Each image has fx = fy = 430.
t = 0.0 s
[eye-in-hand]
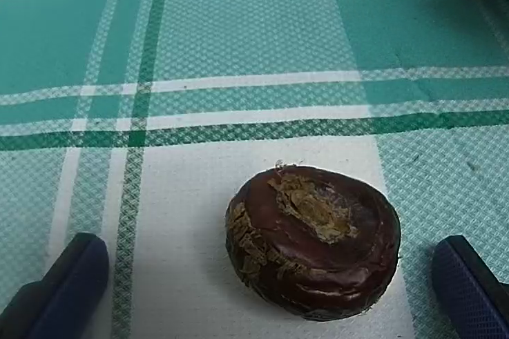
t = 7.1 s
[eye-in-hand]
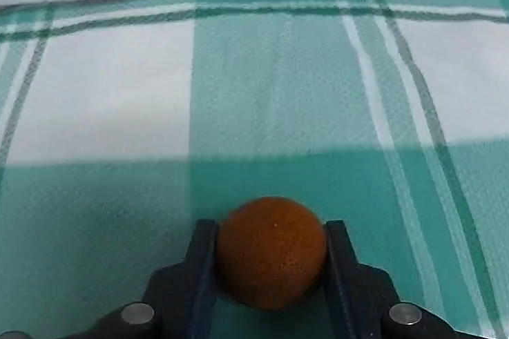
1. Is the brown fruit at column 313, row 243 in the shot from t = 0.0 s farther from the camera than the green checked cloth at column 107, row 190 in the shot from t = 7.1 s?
No
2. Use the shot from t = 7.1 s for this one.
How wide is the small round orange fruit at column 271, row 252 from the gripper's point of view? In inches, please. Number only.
1.1
